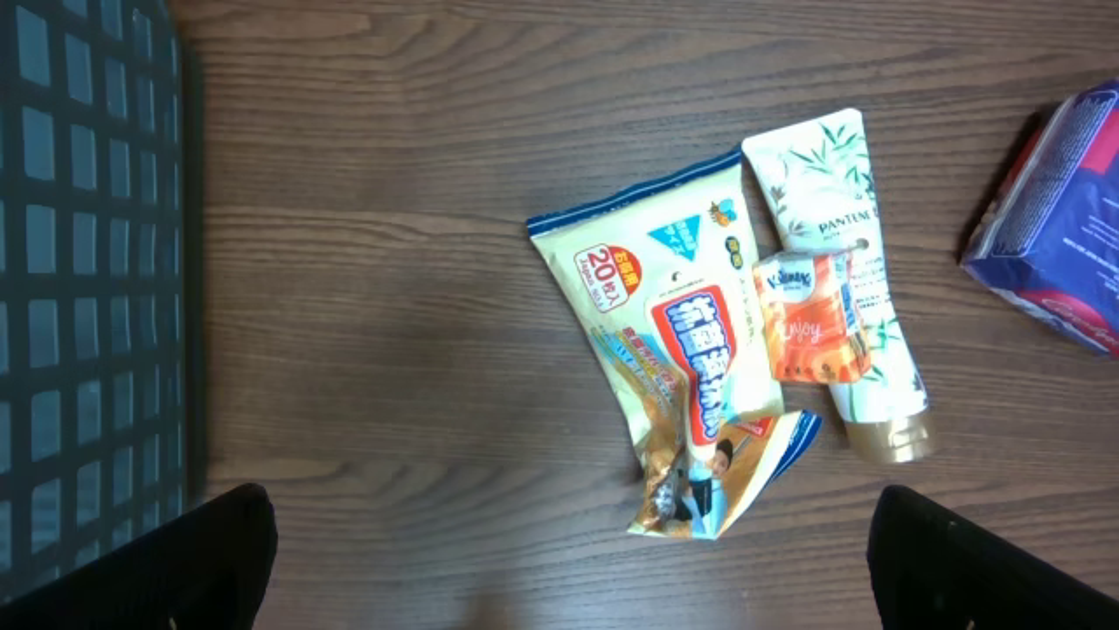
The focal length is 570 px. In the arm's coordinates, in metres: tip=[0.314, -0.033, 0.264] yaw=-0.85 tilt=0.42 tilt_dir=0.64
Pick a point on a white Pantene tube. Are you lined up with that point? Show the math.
White Pantene tube: at (810, 158)
Where the gripper would land: (543, 353)
Gap right in the picture ≈ 0.161 m
Gap up in the picture ≈ 0.122 m
Picture right, in the arm's axes = (cos(yaw), sin(yaw)) = (cos(-0.85), sin(-0.85)) = (0.660, -0.751)
Picture up, in the arm's axes = (-sin(yaw), cos(yaw)) = (0.751, 0.660)
Move = gap right · picture right + gap up · picture up = 0.161 · (0.660, -0.751) + 0.122 · (0.751, 0.660) = (0.198, -0.040) m
New position = tip + move = (0.314, -0.033) + (0.198, -0.040) = (0.512, -0.073) m
Distance to move = √(0.198² + (-0.040)²) = 0.202 m
Lined up (within 0.02 m)? 0.202 ≥ 0.02, so no
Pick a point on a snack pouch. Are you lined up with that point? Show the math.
Snack pouch: at (651, 251)
Where the gripper would land: (543, 353)
Gap right in the picture ≈ 0.060 m
Gap up in the picture ≈ 0.063 m
Picture right, in the arm's axes = (cos(yaw), sin(yaw)) = (cos(-0.85), sin(-0.85)) = (0.660, -0.751)
Picture up, in the arm's axes = (-sin(yaw), cos(yaw)) = (0.751, 0.660)
Move = gap right · picture right + gap up · picture up = 0.060 · (0.660, -0.751) + 0.063 · (0.751, 0.660) = (0.087, -0.003) m
New position = tip + move = (0.314, -0.033) + (0.087, -0.003) = (0.401, -0.036) m
Distance to move = √(0.087² + (-0.003)²) = 0.087 m
Lined up (within 0.02 m)? 0.087 ≥ 0.02, so no
